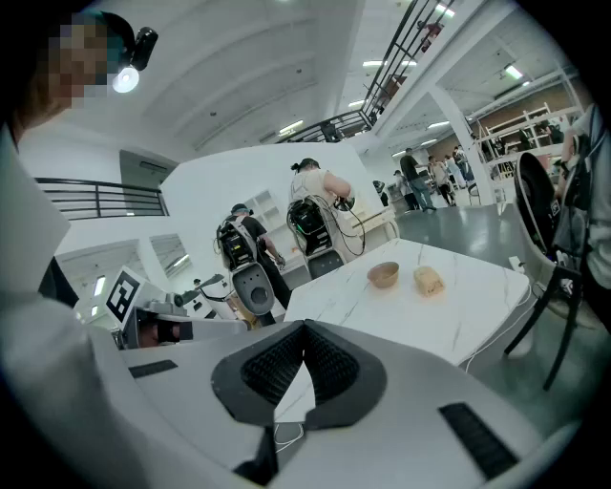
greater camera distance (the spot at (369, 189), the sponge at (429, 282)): spot at (369, 189)
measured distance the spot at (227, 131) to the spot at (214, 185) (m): 3.62
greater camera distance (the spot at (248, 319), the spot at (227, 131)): spot at (227, 131)
